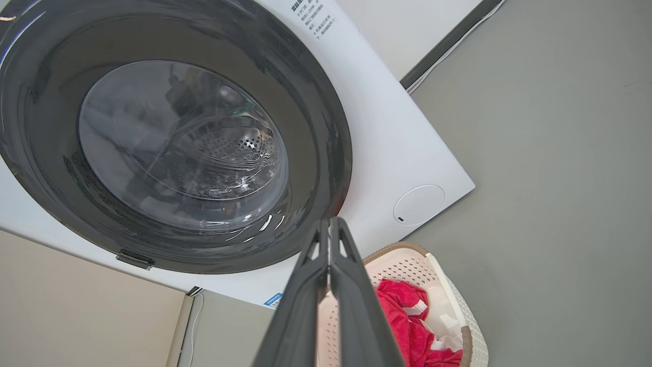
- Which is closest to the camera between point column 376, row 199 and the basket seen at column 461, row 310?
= basket seen at column 461, row 310
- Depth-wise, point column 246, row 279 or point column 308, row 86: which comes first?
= point column 308, row 86
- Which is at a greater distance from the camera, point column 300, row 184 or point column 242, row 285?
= point column 242, row 285
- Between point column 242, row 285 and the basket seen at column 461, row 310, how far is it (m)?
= 0.467
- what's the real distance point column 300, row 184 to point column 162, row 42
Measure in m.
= 0.251
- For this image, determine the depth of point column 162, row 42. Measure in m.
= 0.262
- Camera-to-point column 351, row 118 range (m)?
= 0.371
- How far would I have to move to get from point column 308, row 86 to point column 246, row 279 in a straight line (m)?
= 0.460
